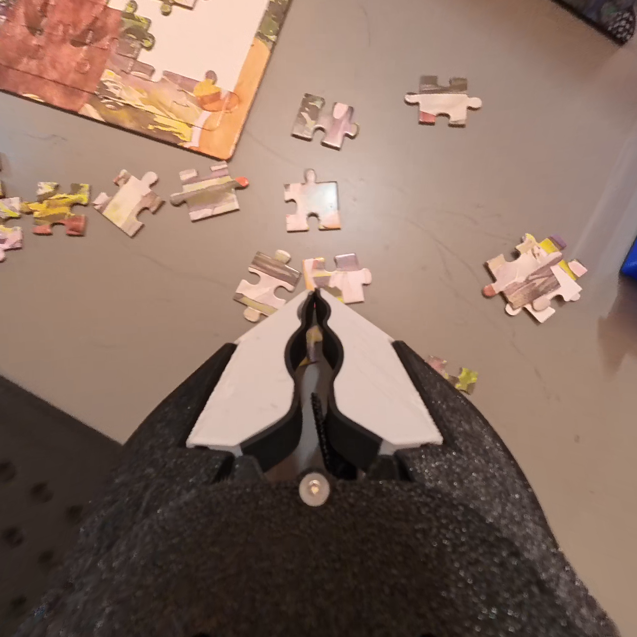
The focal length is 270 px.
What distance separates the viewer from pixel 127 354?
162 mm

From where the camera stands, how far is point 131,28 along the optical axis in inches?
7.16

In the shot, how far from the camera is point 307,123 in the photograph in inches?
6.97

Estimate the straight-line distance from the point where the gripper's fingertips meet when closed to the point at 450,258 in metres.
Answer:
0.09

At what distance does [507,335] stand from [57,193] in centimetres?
29.8

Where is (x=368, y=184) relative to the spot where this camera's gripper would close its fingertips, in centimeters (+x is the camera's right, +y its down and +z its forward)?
(3.3, -7.2, 2.2)

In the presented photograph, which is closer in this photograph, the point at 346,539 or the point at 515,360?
the point at 346,539

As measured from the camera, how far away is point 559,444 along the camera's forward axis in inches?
6.25

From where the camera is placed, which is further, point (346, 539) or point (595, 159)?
point (595, 159)

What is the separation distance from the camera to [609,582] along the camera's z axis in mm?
151

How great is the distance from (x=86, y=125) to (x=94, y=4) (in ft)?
0.29

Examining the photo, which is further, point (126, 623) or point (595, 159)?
point (595, 159)

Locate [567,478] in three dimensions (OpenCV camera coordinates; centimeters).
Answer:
(14.6, 9.4, 15.7)

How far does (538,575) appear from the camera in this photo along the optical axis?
42 mm

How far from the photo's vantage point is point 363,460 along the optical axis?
70 mm

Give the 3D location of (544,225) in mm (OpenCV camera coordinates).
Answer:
(146, -60, 173)

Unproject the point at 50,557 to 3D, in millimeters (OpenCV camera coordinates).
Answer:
(-133, 118, 132)

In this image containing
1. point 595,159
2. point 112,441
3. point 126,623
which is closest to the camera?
point 126,623

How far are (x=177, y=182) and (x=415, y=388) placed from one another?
18.8 centimetres

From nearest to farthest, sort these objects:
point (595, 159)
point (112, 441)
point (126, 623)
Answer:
point (126, 623), point (112, 441), point (595, 159)

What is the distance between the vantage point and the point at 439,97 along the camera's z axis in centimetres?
18.0

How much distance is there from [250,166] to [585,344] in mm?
239

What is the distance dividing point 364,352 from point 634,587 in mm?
222

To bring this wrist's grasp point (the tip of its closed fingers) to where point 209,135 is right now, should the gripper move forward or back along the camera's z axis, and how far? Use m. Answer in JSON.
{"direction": "forward", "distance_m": 0.024}

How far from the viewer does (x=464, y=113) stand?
0.18 m

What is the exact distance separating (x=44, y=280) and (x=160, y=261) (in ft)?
0.23

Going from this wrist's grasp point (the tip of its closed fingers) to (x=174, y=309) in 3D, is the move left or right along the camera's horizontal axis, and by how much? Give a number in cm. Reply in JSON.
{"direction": "left", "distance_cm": 8.8}
